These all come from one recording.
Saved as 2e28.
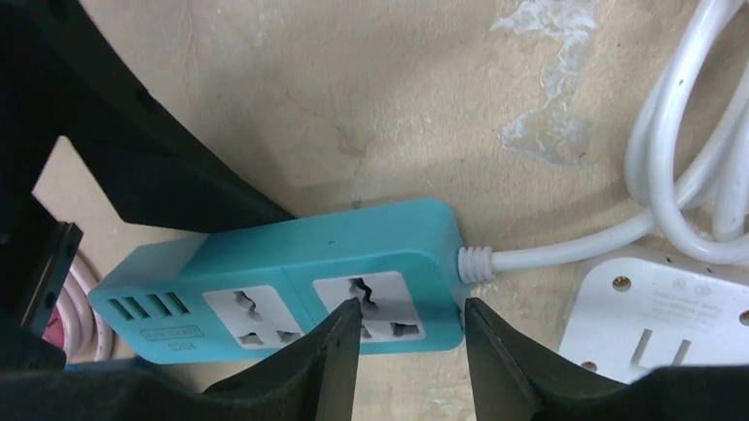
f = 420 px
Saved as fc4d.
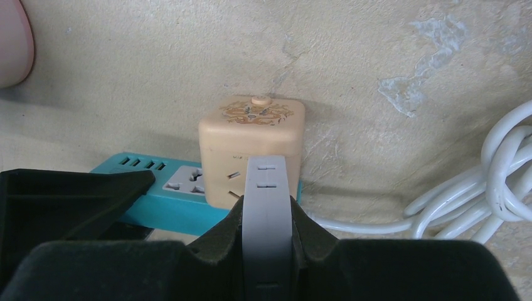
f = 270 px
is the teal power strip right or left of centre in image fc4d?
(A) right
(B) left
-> B
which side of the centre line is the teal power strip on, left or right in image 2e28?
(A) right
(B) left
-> B
